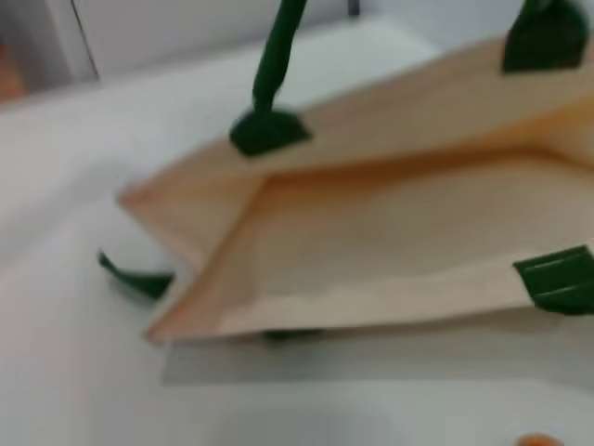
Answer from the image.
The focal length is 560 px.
Operator: Compute the depth of the point at [122, 410] in camera coordinates.
[A] 49 cm [B] 32 cm
Robot: B
Operator: Tell me the distance between the camera and the point at [491, 295].
[A] 8 cm [B] 17 cm [C] 34 cm
Robot: C
Operator: Please estimate how far the point at [122, 410] lies from the point at [491, 295].
[A] 46 cm [B] 22 cm
Robot: B
Operator: What distance is the point at [122, 343] from the camera at?
[A] 22 cm [B] 35 cm [C] 56 cm
Robot: B
Operator: The point at [447, 37] — depth?
[A] 8 cm [B] 34 cm [C] 69 cm [D] 16 cm
Robot: C
Operator: Depth estimate for the point at [406, 352], please.
[A] 33 cm [B] 128 cm [C] 251 cm [D] 65 cm
Robot: A
